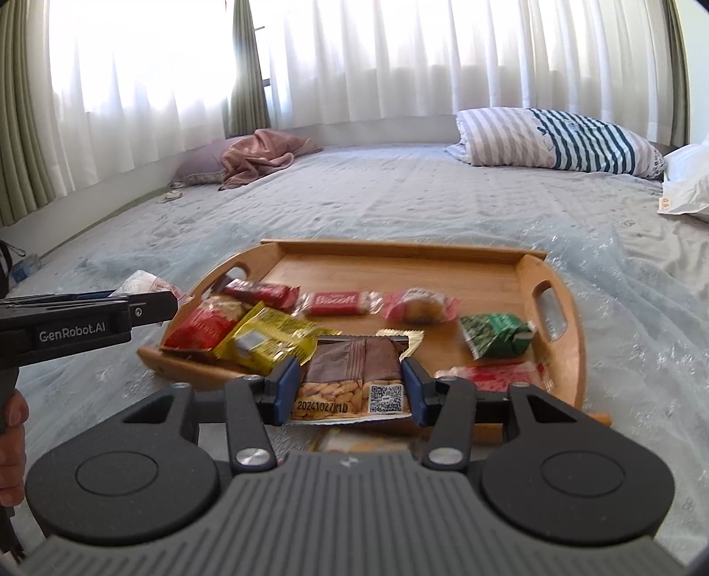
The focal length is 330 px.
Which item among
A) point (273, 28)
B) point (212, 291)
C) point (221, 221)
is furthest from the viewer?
point (273, 28)

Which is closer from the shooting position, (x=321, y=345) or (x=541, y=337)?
(x=321, y=345)

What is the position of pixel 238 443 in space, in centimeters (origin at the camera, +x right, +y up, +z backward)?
(-2.4, -3.4, -6.1)

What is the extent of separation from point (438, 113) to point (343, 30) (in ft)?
2.086

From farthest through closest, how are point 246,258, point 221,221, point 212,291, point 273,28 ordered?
point 273,28 → point 221,221 → point 246,258 → point 212,291

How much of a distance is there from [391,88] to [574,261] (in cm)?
140.6

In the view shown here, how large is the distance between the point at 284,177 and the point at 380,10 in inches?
41.37

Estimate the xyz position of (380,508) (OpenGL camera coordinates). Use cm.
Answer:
(0.5, -3.6, -4.4)

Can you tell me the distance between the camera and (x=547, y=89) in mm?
1151

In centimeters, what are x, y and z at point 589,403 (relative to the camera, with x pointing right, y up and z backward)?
(17.5, -8.8, -18.4)

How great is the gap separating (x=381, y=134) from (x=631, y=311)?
4.987 feet

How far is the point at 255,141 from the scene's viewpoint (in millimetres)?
1310

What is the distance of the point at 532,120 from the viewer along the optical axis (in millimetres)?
990

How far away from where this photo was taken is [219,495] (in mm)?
47

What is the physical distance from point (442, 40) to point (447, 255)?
1.406 m

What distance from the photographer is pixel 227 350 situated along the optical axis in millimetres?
252

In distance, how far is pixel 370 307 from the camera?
0.311m

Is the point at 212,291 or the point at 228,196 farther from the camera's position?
the point at 228,196

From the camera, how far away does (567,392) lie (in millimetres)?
174

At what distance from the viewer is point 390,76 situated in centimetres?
137.2

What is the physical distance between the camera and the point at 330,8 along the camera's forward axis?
123.3cm

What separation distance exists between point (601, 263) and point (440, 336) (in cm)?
22.0

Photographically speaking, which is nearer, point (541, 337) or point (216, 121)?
point (541, 337)
